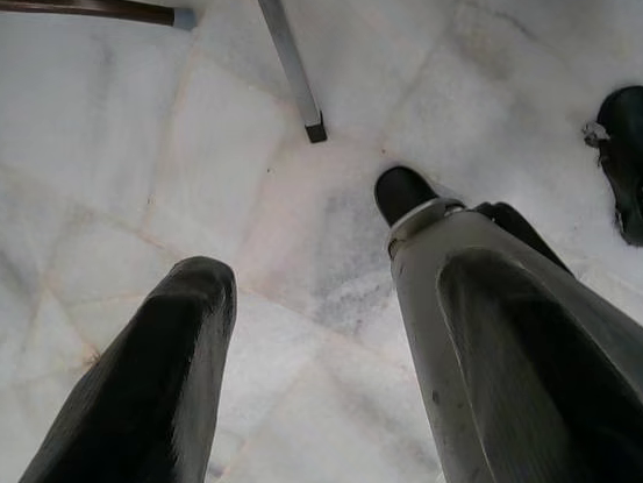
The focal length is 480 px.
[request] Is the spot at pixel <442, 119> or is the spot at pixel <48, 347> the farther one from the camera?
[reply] The spot at pixel <48, 347>
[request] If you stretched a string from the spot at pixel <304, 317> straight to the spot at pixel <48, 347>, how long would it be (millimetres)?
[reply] 407 millimeters
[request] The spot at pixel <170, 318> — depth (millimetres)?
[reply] 69 millimeters
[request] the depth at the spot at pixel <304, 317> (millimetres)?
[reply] 660 millimeters
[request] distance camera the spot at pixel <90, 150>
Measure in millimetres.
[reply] 645 millimeters
